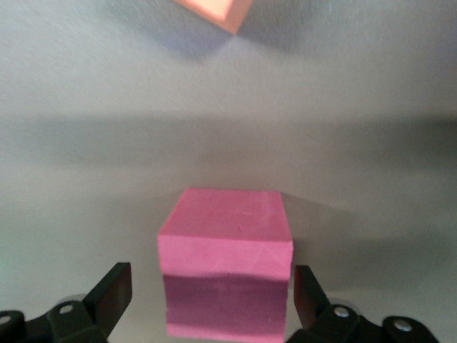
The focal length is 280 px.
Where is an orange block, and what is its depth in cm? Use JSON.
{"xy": [215, 11], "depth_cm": 10.2}
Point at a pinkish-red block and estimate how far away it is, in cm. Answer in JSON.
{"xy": [225, 229], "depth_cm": 12.6}
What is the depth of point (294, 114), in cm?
15.3
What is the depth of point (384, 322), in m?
0.098
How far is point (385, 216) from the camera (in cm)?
16.9
